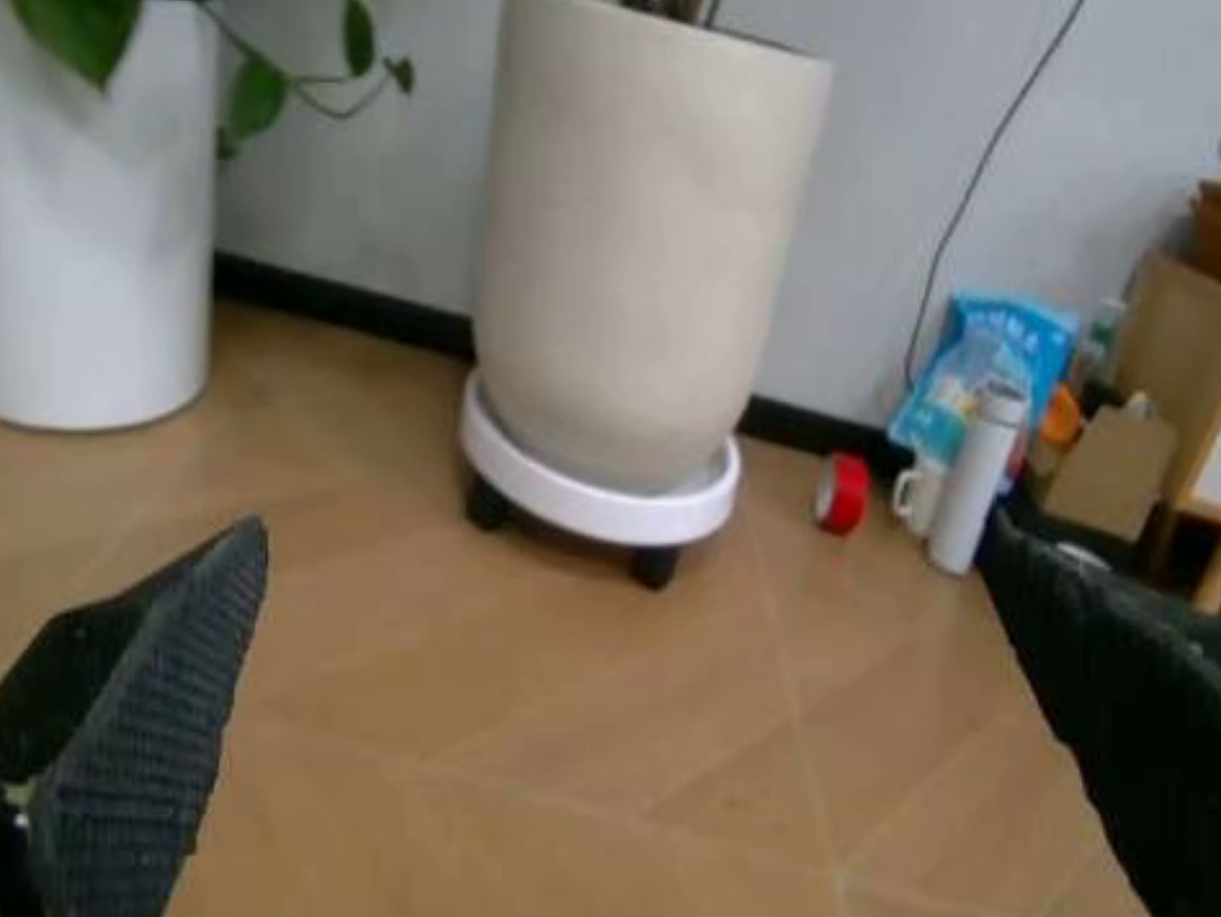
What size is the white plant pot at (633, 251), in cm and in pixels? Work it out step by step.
Physical size ≈ 36.4 cm
Edge pixels: (488, 214), (777, 288)
Size in pixels = √((777 − 488)² + (288 − 214)²) = 298 px
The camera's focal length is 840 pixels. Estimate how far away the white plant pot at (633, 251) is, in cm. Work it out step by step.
Depth = focal length × physical size ÷ size in pixels = 840 × 36.4 ÷ 298 = 102.6 cm
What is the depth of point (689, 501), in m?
1.079
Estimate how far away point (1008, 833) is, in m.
0.910
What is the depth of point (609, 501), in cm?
104.4
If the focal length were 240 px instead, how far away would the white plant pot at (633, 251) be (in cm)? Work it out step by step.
Depth = focal length × physical size ÷ size in pixels = 240 × 36.4 ÷ 298 = 29.3 cm
